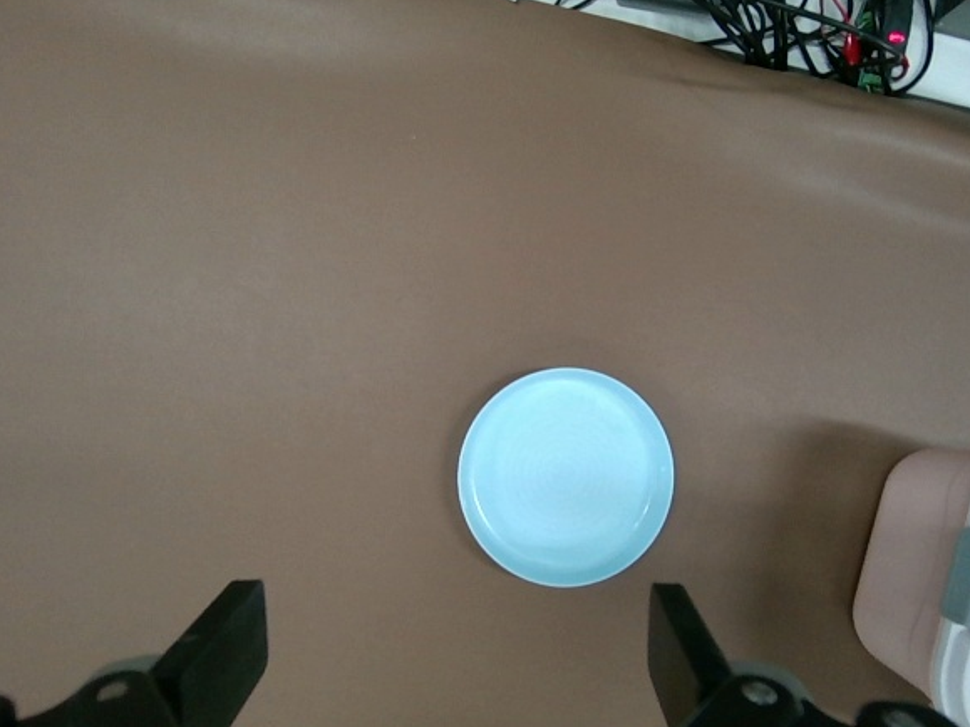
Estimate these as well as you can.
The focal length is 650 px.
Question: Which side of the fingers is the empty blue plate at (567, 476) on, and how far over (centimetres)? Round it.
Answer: 7 centimetres to the right, roughly.

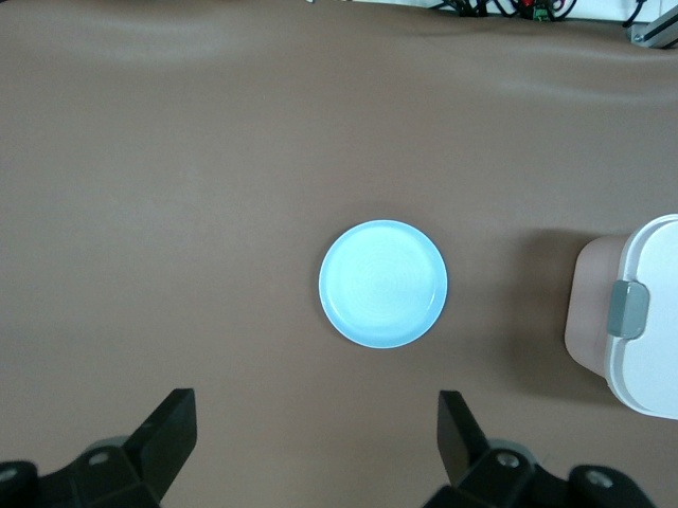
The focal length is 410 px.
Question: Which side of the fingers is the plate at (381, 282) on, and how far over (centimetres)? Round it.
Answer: 7 centimetres to the right, roughly.

